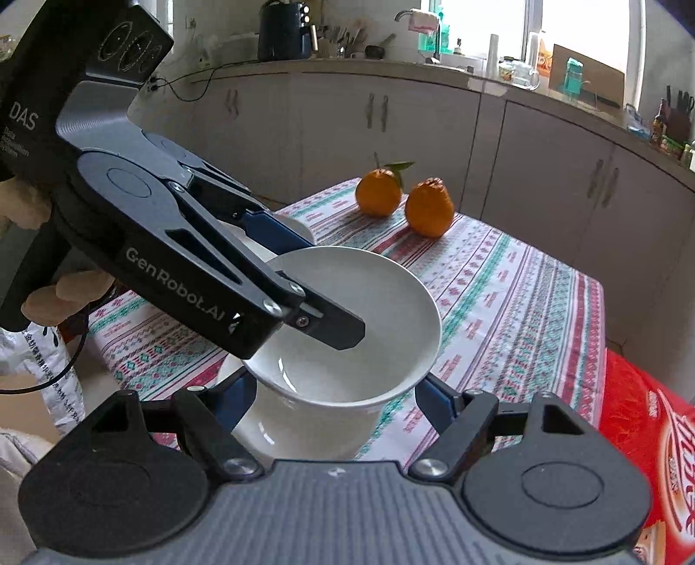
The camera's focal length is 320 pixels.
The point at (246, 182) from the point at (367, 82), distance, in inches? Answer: About 36.4 in.
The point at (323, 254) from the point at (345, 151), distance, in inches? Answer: About 47.4 in.
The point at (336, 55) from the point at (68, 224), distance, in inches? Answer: About 63.0 in.
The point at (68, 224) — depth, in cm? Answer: About 6.5 cm.
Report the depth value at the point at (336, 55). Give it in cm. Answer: About 120.8 cm.
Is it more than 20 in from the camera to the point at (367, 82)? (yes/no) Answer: Yes.
